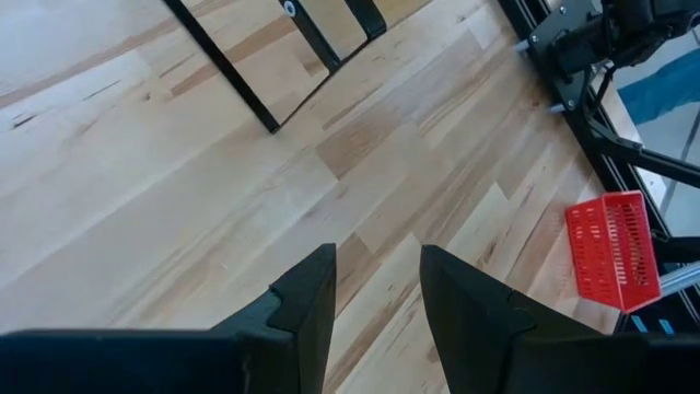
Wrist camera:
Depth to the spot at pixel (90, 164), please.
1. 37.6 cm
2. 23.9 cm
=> 2
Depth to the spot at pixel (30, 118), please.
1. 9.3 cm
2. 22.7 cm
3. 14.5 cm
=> 2
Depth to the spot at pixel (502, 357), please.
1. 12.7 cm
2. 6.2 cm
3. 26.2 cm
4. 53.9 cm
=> 2
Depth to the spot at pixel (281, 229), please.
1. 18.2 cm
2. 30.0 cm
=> 2
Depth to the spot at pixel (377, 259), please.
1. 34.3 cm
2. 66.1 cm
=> 1
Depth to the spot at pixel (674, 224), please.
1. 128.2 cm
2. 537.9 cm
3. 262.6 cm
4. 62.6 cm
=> 4
